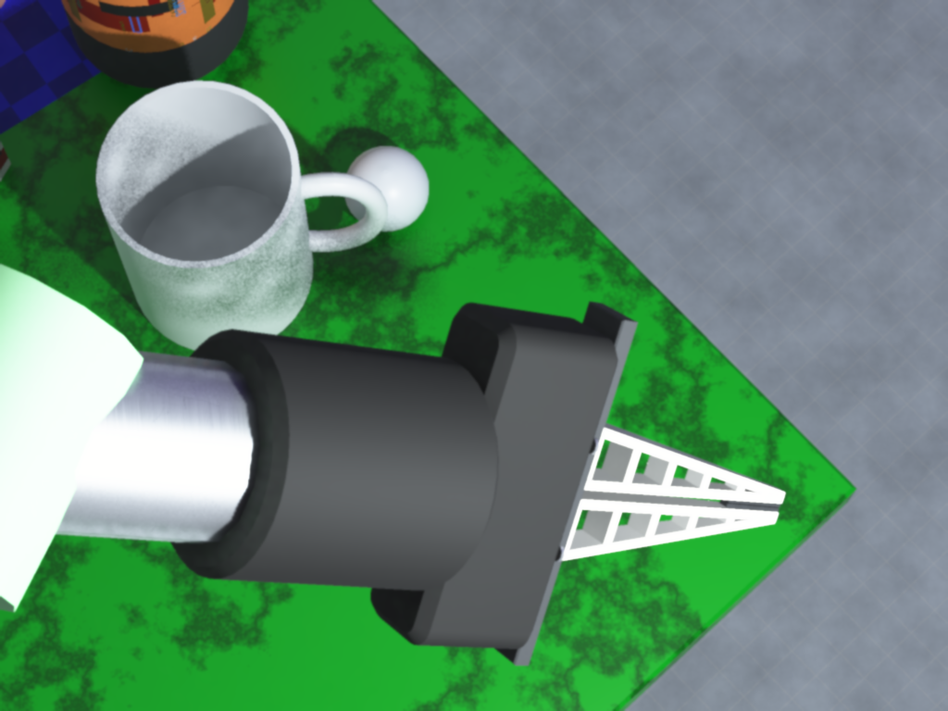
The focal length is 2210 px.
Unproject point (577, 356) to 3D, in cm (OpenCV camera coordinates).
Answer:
(2.9, 0.0, 62.3)

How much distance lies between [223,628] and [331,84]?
271 mm

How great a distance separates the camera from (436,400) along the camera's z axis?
59.6 centimetres

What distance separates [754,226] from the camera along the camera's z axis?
6.528 ft

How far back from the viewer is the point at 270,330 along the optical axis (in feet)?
3.360

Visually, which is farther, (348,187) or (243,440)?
(348,187)

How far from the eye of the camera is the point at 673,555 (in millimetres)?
1005

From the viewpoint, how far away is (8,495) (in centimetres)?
51.7

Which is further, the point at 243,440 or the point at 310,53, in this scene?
the point at 310,53

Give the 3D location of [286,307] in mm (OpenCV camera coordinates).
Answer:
(-86, -22, 1015)

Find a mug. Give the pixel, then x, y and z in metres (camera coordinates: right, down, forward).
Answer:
[215, 205], at (-0.123, -0.071, 1.050)

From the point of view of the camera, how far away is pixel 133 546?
100.2 centimetres

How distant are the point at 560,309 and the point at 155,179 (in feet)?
0.648

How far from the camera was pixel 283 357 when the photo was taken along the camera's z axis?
1.883ft

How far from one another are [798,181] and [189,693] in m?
1.147

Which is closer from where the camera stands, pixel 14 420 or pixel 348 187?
pixel 14 420

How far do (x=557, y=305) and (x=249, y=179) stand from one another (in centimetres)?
15.7

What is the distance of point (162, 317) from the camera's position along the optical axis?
3.289 feet
